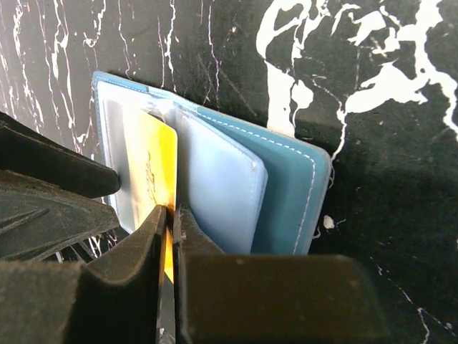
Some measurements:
Operator: From fingertips to the light blue card holder at (294, 163), what's the distance?
Options: 7.0cm | 4.1cm
Robot: 7.0cm
